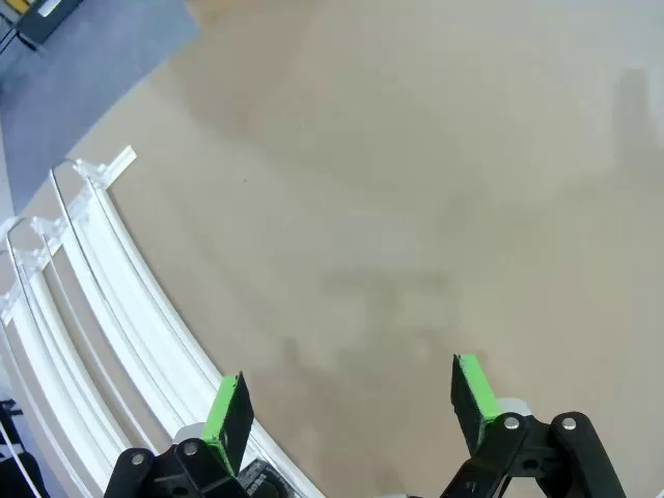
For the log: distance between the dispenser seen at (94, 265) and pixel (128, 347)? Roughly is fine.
Measured in 3D, the distance from the dispenser seen at (94, 265) to pixel (128, 347) is 8 centimetres.
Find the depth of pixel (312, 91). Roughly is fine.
The estimated depth of pixel (312, 91) from the camera is 27 centimetres.
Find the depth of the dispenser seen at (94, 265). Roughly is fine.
The z-distance from the camera to the dispenser seen at (94, 265) is 27 centimetres.
